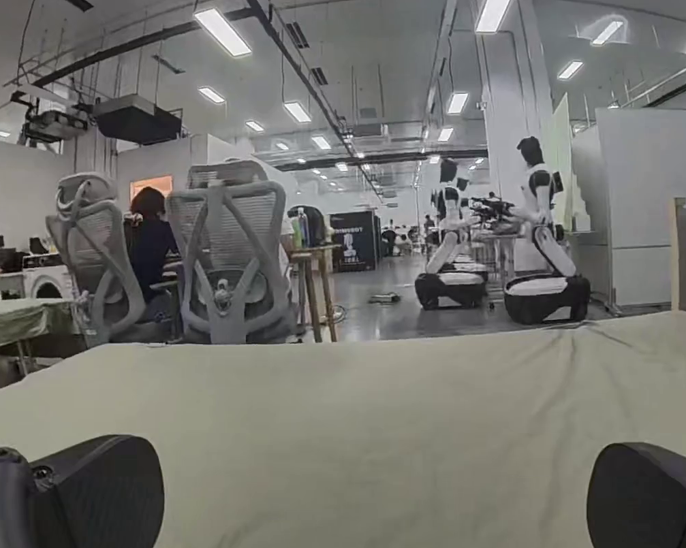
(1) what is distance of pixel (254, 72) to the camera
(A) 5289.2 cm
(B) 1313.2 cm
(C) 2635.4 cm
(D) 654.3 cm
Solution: (D)
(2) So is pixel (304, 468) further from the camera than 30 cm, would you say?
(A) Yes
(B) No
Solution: (A)
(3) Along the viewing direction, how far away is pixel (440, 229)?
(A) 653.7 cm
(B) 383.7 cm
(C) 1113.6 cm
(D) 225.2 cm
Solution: (B)
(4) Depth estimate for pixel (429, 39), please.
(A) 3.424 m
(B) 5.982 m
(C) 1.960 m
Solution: (B)
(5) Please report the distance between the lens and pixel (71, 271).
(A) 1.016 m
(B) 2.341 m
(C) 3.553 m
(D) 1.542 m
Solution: (D)
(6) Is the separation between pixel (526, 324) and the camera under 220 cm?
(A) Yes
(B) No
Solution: (B)
